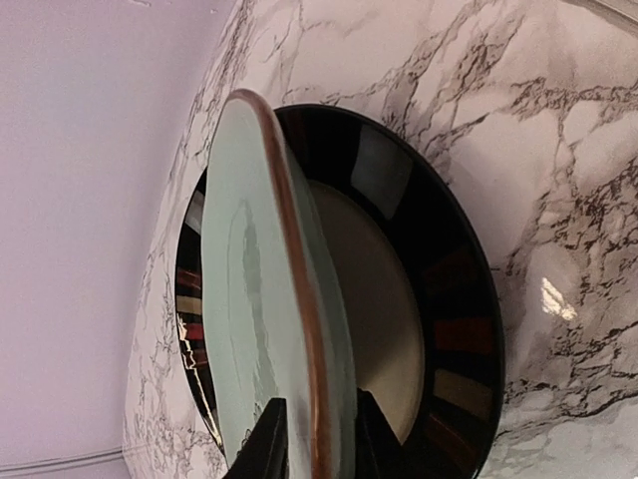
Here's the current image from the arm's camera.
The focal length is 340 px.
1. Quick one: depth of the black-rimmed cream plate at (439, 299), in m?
Around 0.10 m.
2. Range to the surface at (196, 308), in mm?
Close to 218 mm.
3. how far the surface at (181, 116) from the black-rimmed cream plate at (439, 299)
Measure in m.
I'd say 0.29 m.
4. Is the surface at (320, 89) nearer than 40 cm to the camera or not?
Yes
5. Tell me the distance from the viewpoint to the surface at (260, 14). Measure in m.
0.22 m, roughly.
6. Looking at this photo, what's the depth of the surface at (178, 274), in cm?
Depth: 23 cm.
